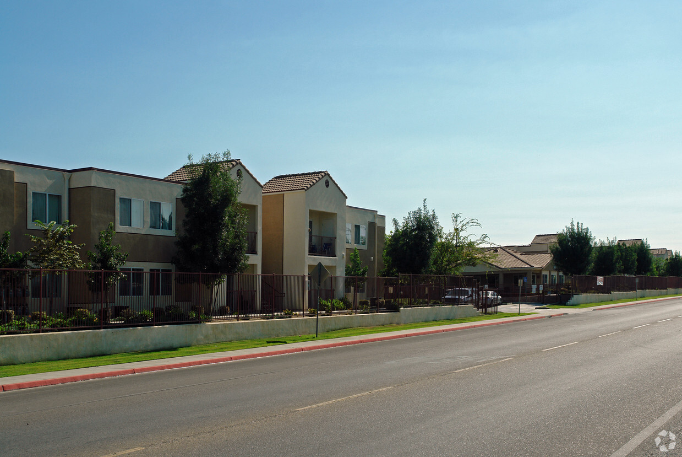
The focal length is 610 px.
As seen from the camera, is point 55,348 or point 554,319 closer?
point 55,348

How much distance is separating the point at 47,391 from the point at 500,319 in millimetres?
27592

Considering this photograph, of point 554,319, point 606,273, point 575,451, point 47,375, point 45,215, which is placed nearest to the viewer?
point 575,451

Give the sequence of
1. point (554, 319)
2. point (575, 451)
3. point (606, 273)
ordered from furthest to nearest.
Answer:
point (606, 273), point (554, 319), point (575, 451)

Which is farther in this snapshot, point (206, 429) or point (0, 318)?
point (0, 318)

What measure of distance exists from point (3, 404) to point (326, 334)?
15468mm

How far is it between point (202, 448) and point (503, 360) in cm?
1050

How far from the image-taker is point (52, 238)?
2325cm

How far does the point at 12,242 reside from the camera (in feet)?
78.5

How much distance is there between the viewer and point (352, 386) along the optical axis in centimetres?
1184

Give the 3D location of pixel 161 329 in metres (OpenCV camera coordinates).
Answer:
(-6.03, 3.39, 20.33)

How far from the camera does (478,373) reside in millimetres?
13469

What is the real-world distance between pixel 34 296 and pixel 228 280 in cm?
828

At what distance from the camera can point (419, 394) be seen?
10828mm

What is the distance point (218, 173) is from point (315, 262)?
10856mm

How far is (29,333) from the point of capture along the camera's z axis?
17000 mm

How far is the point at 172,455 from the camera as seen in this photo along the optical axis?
22.8ft

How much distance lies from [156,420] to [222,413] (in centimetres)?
99

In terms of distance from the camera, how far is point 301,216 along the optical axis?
118 feet

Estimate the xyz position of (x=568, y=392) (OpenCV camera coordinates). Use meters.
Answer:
(4.05, 2.93, 10.83)

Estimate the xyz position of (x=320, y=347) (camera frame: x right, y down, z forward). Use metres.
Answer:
(-0.73, 4.12, 21.12)

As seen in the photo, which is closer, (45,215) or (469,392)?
(469,392)

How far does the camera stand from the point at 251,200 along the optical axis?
33.6m
